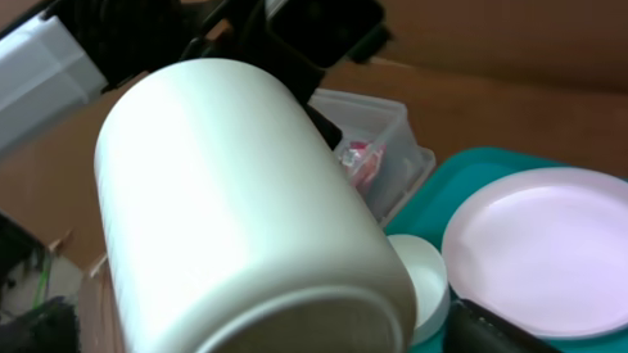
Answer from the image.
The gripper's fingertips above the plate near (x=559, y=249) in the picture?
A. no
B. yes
A. no
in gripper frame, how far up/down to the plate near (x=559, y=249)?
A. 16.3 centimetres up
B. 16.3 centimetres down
B. 16.3 centimetres down
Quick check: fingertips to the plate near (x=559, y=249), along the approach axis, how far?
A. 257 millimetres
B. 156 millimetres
A. 257 millimetres
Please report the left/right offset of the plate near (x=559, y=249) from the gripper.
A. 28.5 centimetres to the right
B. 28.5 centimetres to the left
A. 28.5 centimetres to the right
